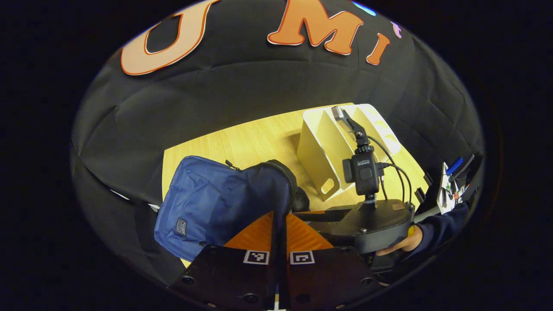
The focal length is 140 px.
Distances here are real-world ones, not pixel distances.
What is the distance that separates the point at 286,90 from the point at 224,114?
10.52 inches

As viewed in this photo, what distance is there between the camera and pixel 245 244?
3.10 inches

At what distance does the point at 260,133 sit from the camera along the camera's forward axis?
57.4cm

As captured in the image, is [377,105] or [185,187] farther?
[377,105]

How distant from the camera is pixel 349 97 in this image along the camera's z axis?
2.198 feet

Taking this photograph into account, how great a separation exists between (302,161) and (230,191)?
0.269 meters

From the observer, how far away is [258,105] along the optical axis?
20.69 inches

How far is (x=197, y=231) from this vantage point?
0.824 feet

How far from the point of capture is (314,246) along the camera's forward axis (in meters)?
0.074

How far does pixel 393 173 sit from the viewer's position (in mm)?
480

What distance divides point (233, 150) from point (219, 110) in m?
0.187

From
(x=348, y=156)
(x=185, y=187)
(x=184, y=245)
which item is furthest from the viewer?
(x=348, y=156)

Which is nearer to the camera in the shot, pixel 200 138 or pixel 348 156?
pixel 348 156

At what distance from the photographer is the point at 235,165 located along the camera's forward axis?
468 mm

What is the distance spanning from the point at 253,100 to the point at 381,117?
1.719 feet

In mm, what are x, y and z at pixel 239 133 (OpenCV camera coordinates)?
(-157, -105, 565)

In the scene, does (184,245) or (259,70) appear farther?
(259,70)

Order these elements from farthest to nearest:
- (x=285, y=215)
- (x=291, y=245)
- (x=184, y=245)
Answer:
(x=184, y=245) > (x=285, y=215) > (x=291, y=245)

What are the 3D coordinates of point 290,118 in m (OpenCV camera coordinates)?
(0.068, -0.201, 0.643)

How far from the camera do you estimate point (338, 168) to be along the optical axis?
16.48 inches

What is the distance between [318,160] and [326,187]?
11.4cm

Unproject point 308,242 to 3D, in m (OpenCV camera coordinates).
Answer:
(0.024, 0.072, 0.081)

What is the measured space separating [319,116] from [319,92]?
26.4 centimetres
